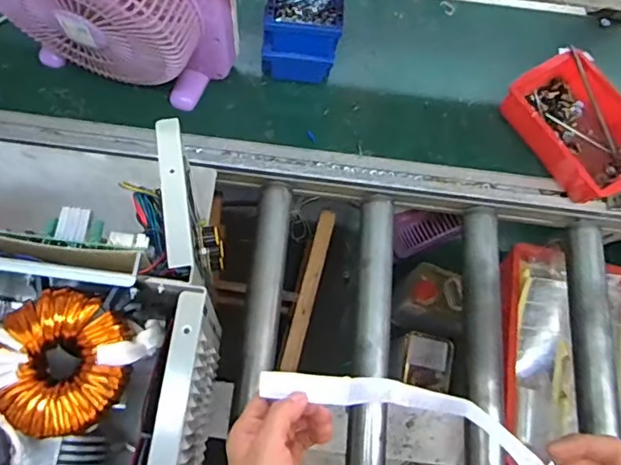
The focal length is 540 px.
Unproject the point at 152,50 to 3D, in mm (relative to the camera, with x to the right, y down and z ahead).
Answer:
(-187, -215, 612)

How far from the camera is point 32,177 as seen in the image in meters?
0.729

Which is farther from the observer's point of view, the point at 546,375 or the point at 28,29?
the point at 546,375

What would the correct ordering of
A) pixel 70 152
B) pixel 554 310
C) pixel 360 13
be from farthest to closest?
1. pixel 554 310
2. pixel 360 13
3. pixel 70 152

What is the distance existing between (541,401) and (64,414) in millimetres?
711

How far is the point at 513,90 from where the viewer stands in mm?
765

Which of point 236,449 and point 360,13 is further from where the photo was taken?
point 360,13

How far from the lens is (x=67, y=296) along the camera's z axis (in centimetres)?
43.5

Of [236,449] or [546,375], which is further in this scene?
[546,375]

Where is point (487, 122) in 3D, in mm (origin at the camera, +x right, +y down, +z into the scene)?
(259, -164, 807)

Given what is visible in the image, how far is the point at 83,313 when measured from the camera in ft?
1.433

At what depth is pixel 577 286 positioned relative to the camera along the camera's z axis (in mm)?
785

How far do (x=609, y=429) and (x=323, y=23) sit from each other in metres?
0.623

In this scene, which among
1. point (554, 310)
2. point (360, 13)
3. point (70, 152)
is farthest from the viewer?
point (554, 310)

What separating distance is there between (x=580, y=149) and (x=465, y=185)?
0.174 metres

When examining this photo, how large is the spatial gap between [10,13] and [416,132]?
564 millimetres

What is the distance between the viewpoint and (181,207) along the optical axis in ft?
1.468

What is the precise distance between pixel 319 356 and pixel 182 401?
29.29 inches

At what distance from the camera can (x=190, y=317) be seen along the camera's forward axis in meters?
0.421

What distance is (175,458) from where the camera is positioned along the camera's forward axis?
1.303ft

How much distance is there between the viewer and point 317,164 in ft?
2.534

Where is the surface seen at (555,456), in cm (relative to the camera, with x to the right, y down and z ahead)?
(16.3, 14.9, 38.6)

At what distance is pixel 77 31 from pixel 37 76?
191 mm
